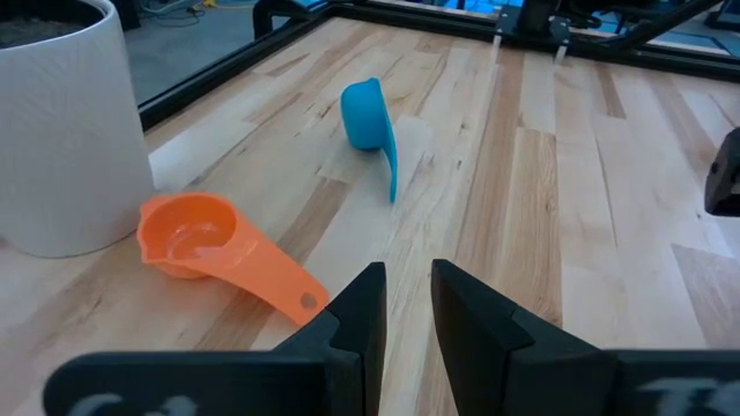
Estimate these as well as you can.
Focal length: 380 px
**Question:** Please tell me if, in the camera image, the end effector must shift up or down to be aimed at the light blue cup located at (368,127).
**Answer:** Up

**Question:** Please estimate how far the light blue cup located at (368,127) lies ahead of the gripper tips along its pointing axis.
**Answer:** 10.0 in

**Question:** Hey, is the hand aimed at the orange cup located at (201,242) to within about 2 in? (Y/N)
**Answer:** N

**Question:** In the direction the fingers point, how far is the white plant pot located at (75,171) ahead of the jaws?
**Answer:** 4.8 in

